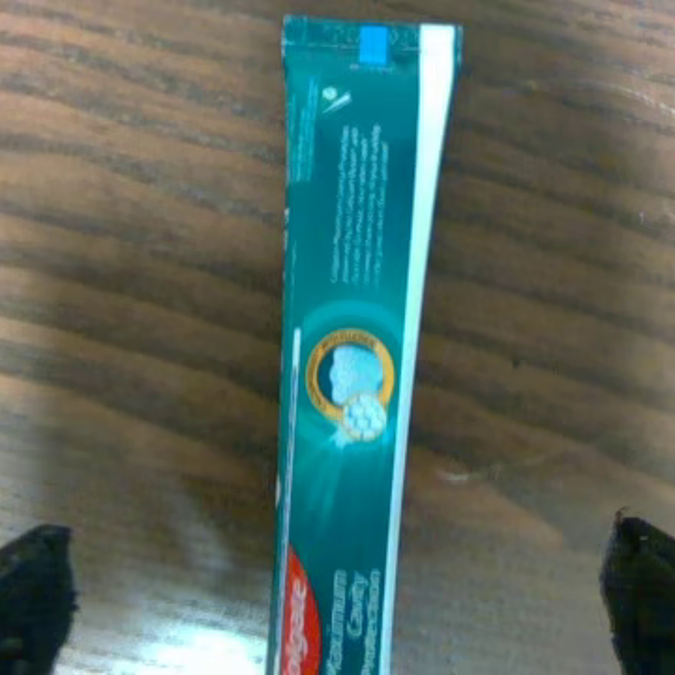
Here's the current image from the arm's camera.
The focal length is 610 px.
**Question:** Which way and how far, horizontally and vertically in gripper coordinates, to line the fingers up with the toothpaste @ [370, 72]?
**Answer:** Move 0.9 cm right and 6.7 cm up.

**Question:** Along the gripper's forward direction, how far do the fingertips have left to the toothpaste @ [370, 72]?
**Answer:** Around 5.0 cm forward.

